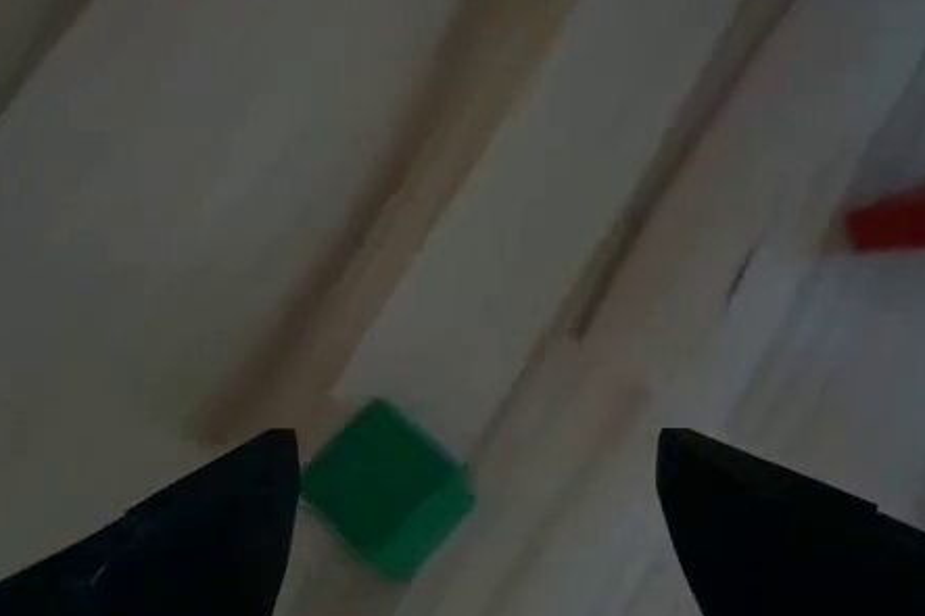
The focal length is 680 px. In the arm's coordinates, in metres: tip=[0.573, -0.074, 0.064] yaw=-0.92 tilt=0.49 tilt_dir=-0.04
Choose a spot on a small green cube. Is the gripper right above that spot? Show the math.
Small green cube: pixel (385, 485)
Spot straight below the gripper: (375, 415)
Error right in the picture ~ 0.002 m
Error up in the picture ~ -0.018 m
Picture right, in the arm's axes = (cos(yaw), sin(yaw)) = (cos(-0.92), sin(-0.92)) = (0.606, -0.796)
Picture up, in the arm's axes = (-sin(yaw), cos(yaw)) = (0.796, 0.606)
Move = error right * picture right + error up * picture up = 0.002 * (0.606, -0.796) + (-0.018) * (0.796, 0.606) = (-0.013, -0.012) m
New position = tip + move = (0.573, -0.074) + (-0.013, -0.012) = (0.560, -0.086) m
Length of the move = sqrt((-0.013)**2 + (-0.012)**2) = 0.018 m
Lined up (within 0.02 m)? 0.018 < 0.02, so yes
